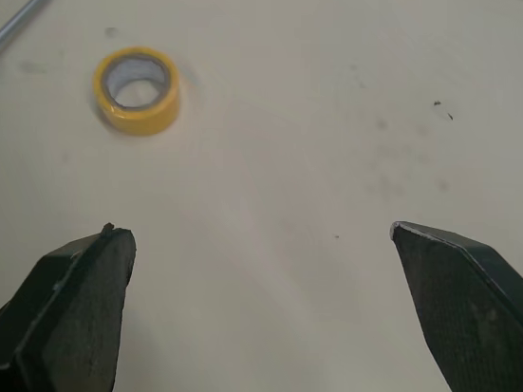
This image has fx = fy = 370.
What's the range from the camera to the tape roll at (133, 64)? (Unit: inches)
About 7.6 in
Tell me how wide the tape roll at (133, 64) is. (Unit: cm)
About 4.2 cm
